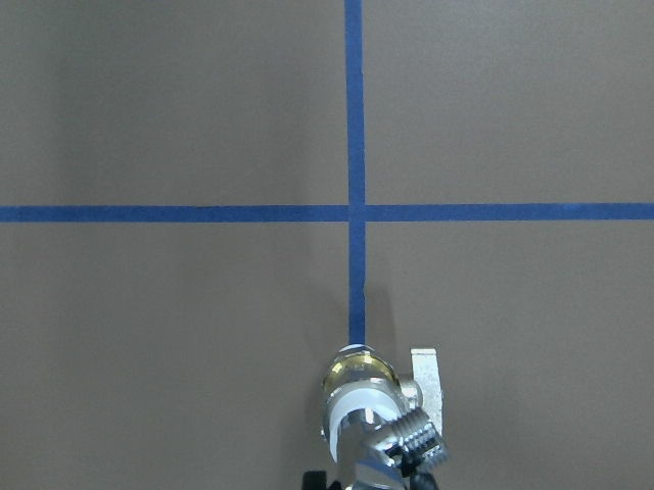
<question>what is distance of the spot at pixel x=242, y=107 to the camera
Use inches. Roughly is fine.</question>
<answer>About 11 in.</answer>
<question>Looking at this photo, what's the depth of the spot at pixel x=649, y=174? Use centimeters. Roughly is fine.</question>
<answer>About 28 cm.</answer>
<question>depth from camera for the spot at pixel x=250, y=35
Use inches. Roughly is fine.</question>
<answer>About 11 in.</answer>
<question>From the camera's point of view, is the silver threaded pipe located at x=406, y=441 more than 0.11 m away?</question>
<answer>Yes.</answer>
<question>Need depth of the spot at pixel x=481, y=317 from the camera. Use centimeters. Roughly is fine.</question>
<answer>About 28 cm.</answer>
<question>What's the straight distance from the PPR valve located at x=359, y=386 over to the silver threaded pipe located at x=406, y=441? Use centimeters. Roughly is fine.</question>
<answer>About 5 cm.</answer>
